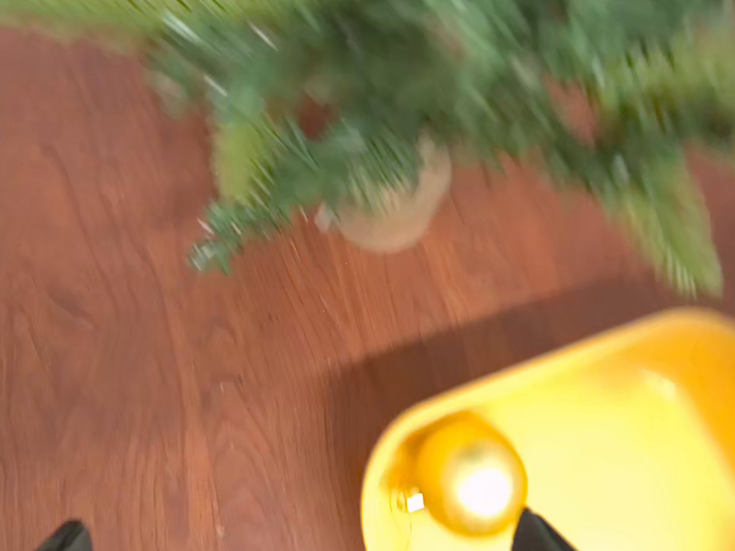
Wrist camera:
How far does the arm still need to advance before the fingertips are even with the shiny gold ornament located at (473,481) in millimetres?
Answer:
112
How much more must the gripper move forward for its fingers to be level with the yellow tray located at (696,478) in millimetres?
Answer:
147
distance left right from fingers to the shiny gold ornament located at (473,481) in millimetres?
Answer:
84 right
